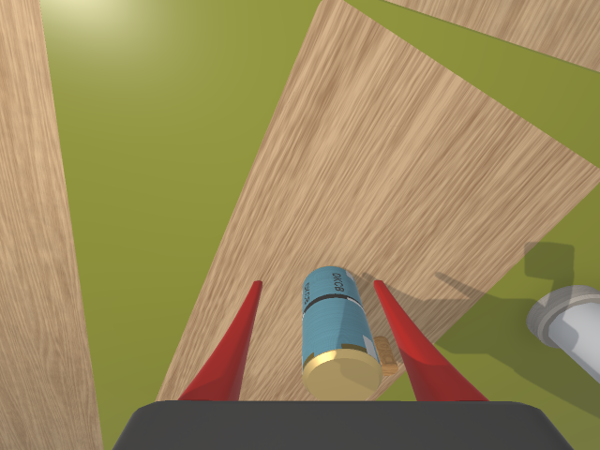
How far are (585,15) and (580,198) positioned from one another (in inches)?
34.11

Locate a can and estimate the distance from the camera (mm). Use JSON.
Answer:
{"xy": [337, 338], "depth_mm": 196}

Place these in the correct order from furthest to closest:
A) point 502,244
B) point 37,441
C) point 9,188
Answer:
point 37,441 → point 9,188 → point 502,244

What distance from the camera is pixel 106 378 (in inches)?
15.32

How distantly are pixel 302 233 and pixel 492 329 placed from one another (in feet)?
0.976

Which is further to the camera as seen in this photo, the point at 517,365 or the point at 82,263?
the point at 517,365

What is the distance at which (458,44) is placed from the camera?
0.670 ft

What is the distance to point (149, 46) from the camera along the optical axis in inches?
8.19

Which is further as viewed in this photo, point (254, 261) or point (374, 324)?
point (374, 324)

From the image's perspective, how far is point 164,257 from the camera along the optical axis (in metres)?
0.295

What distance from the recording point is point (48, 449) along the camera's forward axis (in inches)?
66.51

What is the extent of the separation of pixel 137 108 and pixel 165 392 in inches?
16.78

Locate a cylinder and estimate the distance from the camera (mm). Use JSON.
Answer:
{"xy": [385, 355], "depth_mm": 314}

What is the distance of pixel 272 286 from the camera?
0.310m

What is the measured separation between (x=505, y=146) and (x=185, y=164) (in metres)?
0.316

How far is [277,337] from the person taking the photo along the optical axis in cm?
34.6

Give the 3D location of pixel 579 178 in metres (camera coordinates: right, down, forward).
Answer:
(0.284, -0.047, 0.248)

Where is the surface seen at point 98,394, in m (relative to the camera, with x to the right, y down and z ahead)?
(-0.334, 0.281, 0.406)

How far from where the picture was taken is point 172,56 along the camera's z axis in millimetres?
211
